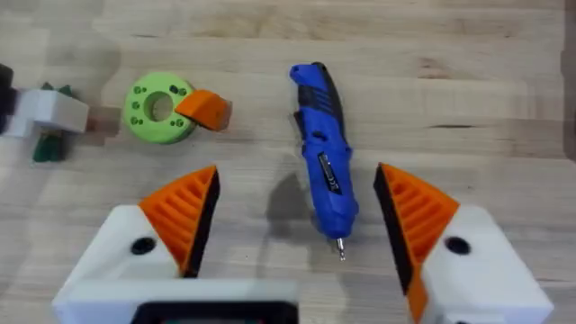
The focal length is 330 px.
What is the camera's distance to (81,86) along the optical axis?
17.06 inches

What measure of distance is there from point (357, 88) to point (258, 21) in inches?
6.10

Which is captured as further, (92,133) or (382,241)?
(92,133)

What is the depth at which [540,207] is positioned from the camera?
0.376m

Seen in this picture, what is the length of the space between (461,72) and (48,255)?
1.839ft

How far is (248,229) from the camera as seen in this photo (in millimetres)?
399

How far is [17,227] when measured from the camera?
420 mm

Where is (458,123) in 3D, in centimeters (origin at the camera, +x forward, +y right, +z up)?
(39.3, 19.9, 4.0)

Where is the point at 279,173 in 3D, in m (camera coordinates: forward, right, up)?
(0.403, -0.015, -0.020)

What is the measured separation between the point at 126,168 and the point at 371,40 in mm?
349

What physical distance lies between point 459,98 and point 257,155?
0.253m

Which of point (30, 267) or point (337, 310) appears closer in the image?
point (337, 310)

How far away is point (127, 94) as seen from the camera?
427 mm

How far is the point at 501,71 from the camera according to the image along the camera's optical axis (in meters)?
0.396

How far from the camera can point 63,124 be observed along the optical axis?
35.3 centimetres

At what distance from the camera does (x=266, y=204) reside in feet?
1.312
